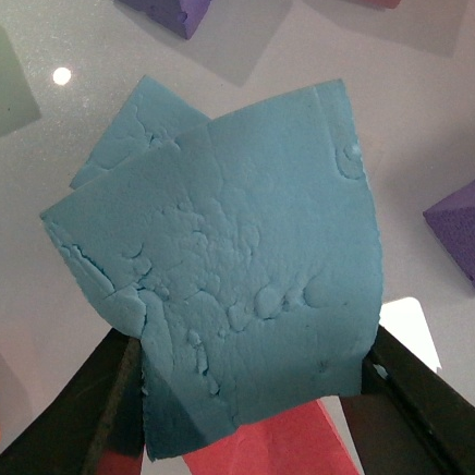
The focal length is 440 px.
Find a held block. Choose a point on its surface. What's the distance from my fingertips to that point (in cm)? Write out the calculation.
Where the fingertips would meet: pixel (236, 311), depth ~ 10.2 cm
Held block: pixel (230, 280), depth ~ 8.3 cm
Forward = object depth - fingertip depth = 8.3 - 10.2 = -1.9 cm
Right of the fingertips ~ -0.3 cm
Down from the fingertips ~ -1.0 cm
Distance = sqrt(forward**2 + right**2 + down**2) = sqrt((-1.9)**2 + (-0.3)**2 + (-1.0)**2) = 2.2 cm
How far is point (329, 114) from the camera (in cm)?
8.0
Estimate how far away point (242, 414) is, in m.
0.085
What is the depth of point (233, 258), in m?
0.083
